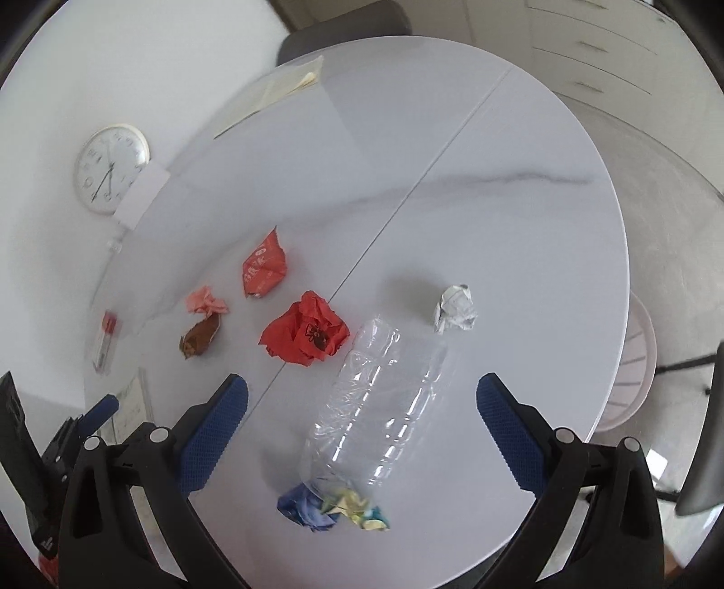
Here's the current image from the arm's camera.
Operator: Find the distance between point (388,341) and the camera. [millimeters] A rough figure will do. Format: JSON
Robot: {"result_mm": 215}
Operator: At what distance from the camera does the bottle seen at (375,408) appear? [millimeters] A rough figure will do. Format: JSON
Robot: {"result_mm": 200}
Operator: Point (254,127) is it farther from camera than point (324,430)? Format: JSON
Robot: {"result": true}
